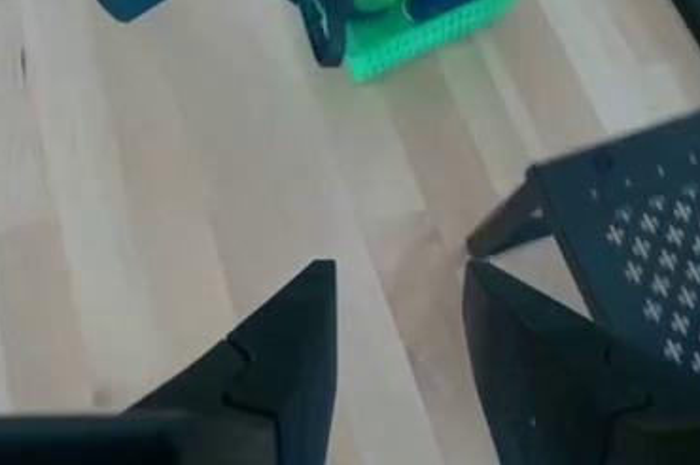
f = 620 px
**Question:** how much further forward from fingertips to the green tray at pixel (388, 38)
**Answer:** About 32.4 cm.

